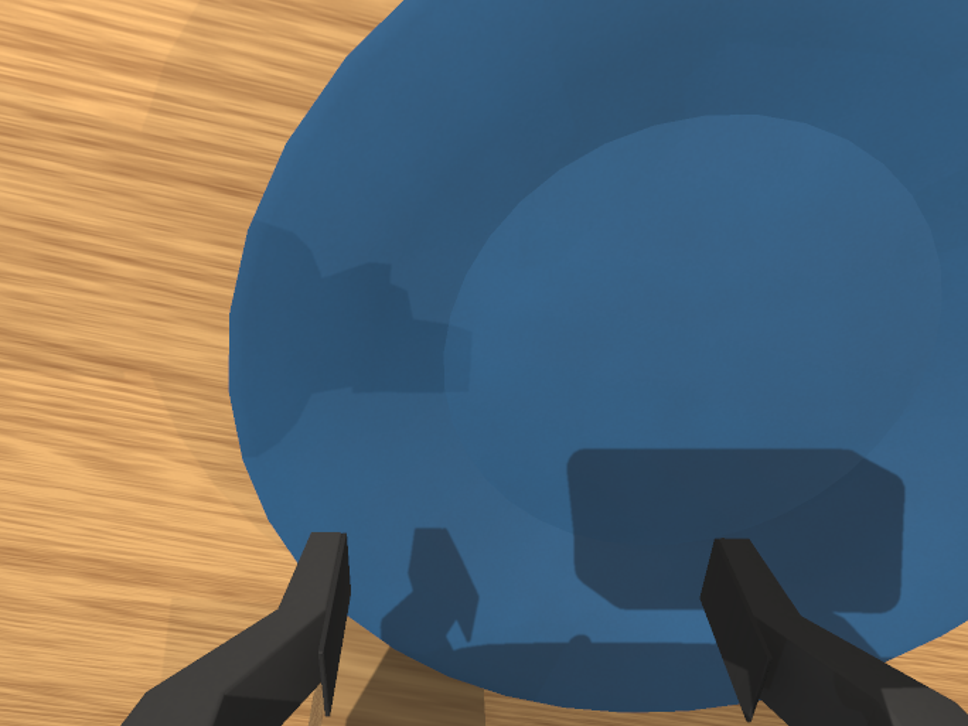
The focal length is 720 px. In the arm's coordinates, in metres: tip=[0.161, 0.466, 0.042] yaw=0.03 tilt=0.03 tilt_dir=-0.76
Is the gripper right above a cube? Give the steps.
Cube: pixel (394, 694)
Going straight down, the gripper lands at: (506, 410)
Error right in the image ≈ -0.026 m
Error up in the image ≈ -0.073 m
Image right, in the arm's axes = (cos(yaw), sin(yaw)) = (cos(0.03), sin(0.03)) = (1.000, 0.030)
Image up, in the arm's axes = (-sin(yaw), cos(yaw)) = (-0.030, 1.000)
Move = error right × image right + error up × image up = -0.026 × (1.000, 0.030) + (-0.073) × (-0.030, 1.000) = (-0.024, -0.074) m
Target = tip + move = (0.161, 0.466) + (-0.024, -0.074) = (0.137, 0.392) m
Distance to move = √((-0.024)² + (-0.074)²) = 0.078 m
Lined up (within 0.02 m)? 0.078 ≥ 0.02, so no
